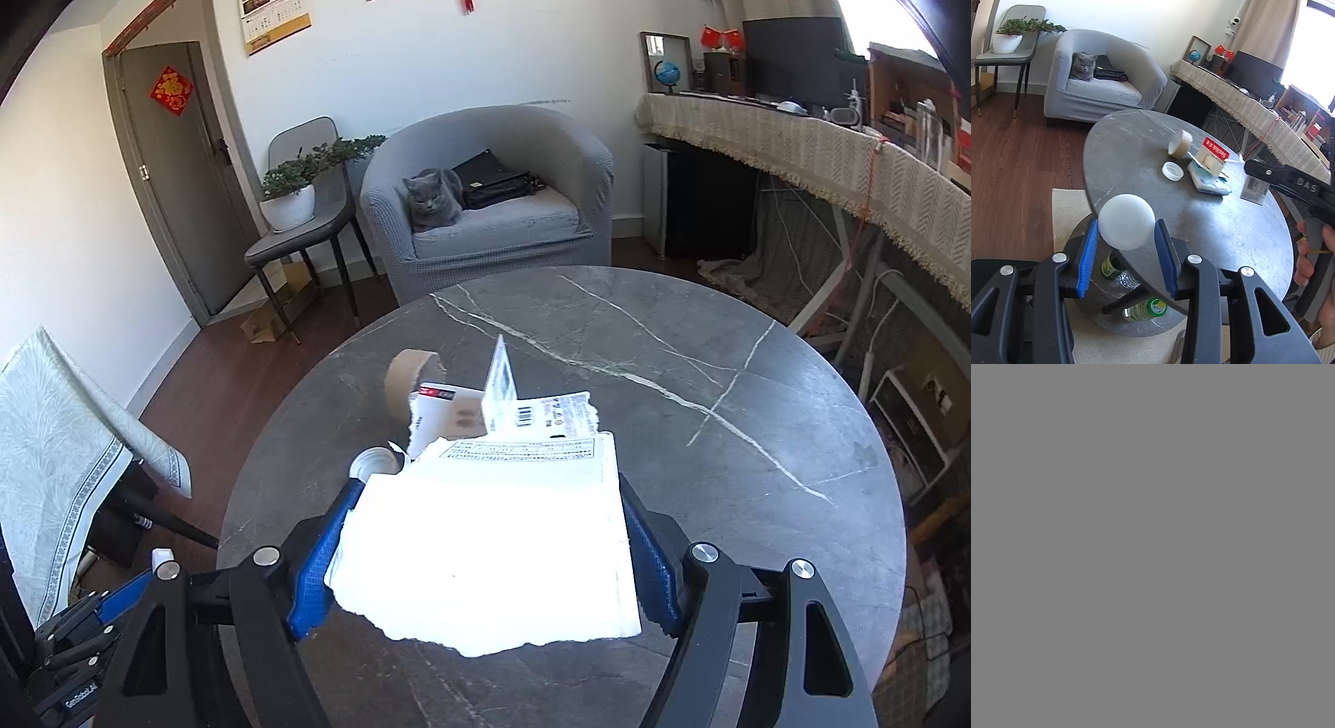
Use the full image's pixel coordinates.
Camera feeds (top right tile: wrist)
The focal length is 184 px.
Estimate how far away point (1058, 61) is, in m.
0.755
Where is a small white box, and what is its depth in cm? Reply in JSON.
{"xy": [1254, 190], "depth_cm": 18.6}
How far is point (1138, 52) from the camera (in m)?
1.155
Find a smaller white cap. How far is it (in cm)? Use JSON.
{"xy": [1172, 171], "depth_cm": 26.6}
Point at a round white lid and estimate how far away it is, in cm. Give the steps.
Pixel: (1126, 221)
Edges: (1126, 194), (1126, 250)
Span in the image = 250 − 194 = 56 px
Physical span ≈ 3.8 cm
Distance from the camera = focal length × physical span ÷ span in the image = 184 × 3.8 ÷ 56 = 12.5 cm
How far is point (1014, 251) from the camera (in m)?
0.537
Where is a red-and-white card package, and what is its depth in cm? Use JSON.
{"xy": [1212, 157], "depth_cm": 29.3}
